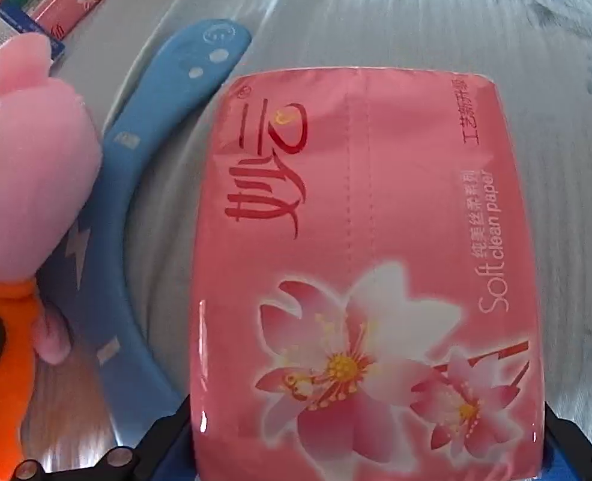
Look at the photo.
Looking at this photo, is point (184, 125) or point (247, 89) farther from where the picture was taken?
point (184, 125)

Looking at this photo, is point (211, 5) or point (181, 84) farther from where the picture was taken?
point (211, 5)

Looking at this photo, is point (175, 305) or point (419, 433) farther from where the picture was taken?
point (175, 305)

